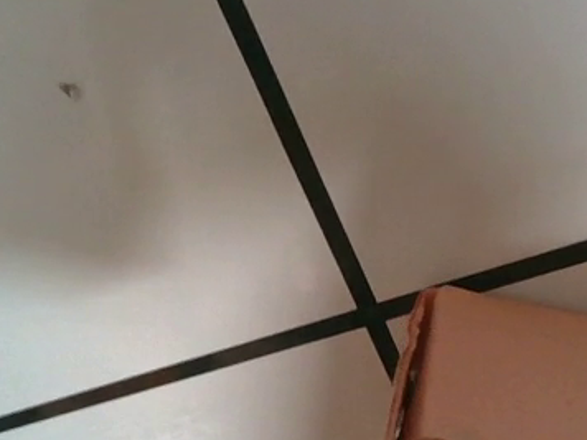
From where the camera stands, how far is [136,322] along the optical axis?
0.432 ft

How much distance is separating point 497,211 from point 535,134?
14 mm

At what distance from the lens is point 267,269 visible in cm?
12.1

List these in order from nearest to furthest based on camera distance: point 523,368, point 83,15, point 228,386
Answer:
1. point 523,368
2. point 83,15
3. point 228,386

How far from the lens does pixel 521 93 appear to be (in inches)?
3.89

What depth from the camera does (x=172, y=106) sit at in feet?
0.37

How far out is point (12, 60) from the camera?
0.12 metres

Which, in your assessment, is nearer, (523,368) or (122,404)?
(523,368)

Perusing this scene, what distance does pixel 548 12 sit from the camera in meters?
0.09

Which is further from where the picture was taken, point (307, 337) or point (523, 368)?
point (307, 337)

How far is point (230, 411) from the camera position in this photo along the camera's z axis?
13.5 cm

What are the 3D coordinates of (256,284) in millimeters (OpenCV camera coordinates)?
(-7, 12, 122)

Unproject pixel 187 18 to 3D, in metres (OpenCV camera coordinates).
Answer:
(-0.016, -0.031, 0.108)

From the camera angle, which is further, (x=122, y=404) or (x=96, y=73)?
(x=122, y=404)

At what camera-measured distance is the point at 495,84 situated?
0.10 metres

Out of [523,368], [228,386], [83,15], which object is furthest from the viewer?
[228,386]

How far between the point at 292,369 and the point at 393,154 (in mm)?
48

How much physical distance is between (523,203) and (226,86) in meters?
0.05

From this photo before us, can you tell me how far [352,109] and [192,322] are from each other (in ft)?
0.17

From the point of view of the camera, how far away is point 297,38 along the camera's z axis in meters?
0.10

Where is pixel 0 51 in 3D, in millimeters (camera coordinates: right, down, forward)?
(-48, -28, 118)

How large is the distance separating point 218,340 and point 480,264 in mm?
53

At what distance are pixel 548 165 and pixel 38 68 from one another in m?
0.09
